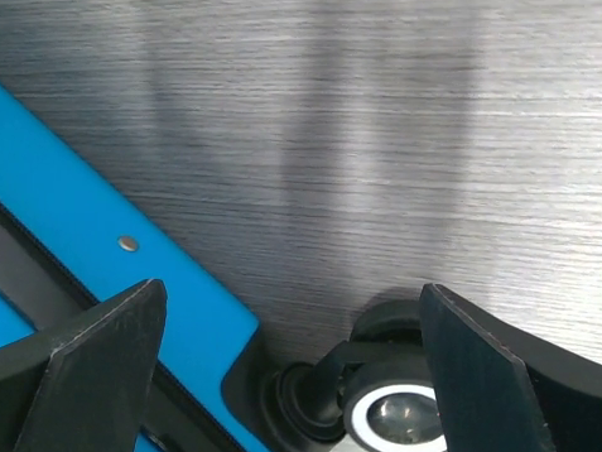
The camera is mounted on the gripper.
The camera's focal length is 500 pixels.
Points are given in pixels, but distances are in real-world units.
dist the spot at 379,429 to the spot at 538,208: 116 mm
depth of the spot at 395,330: 227 mm
distance camera to the spot at 41,27: 245 mm
